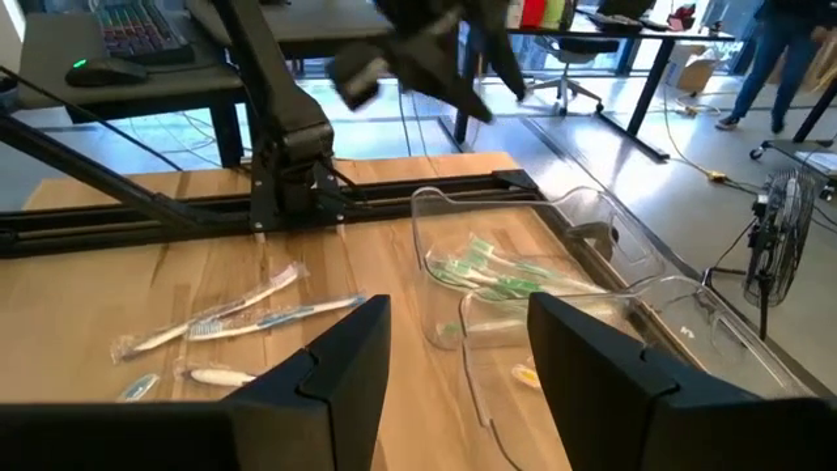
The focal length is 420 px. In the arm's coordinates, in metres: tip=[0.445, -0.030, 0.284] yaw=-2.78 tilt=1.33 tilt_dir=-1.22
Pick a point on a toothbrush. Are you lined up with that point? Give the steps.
Toothbrush: pixel (211, 329)
Where the gripper would land if lowered straight down: below the picture
Offset right in the picture ≈ -0.224 m
Offset up in the picture ≈ 0.226 m
Picture right, in the arm's axes = (cos(yaw), sin(yaw)) = (cos(-2.78), sin(-2.78)) = (-0.935, -0.354)
Picture up, in the arm's axes = (-sin(yaw), cos(yaw)) = (0.354, -0.935)
Move = offset right × picture right + offset up × picture up = -0.224 × (-0.935, -0.354) + 0.226 × (0.354, -0.935) = (0.289, -0.132) m
Goal = tip + move = (0.445, -0.030) + (0.289, -0.132) = (0.734, -0.162) m
Distance to move = √(0.289² + (-0.132)²) = 0.318 m
Lined up (within 0.02 m)? 0.318 ≥ 0.02, so no
